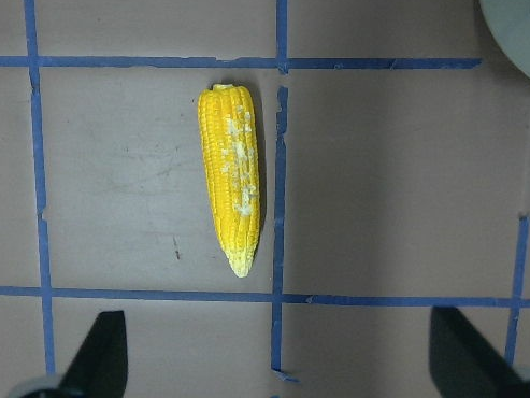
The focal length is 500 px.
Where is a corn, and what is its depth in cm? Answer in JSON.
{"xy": [226, 108], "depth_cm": 44.9}
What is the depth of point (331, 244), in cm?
50.1
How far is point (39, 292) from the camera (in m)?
0.524
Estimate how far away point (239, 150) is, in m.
0.452
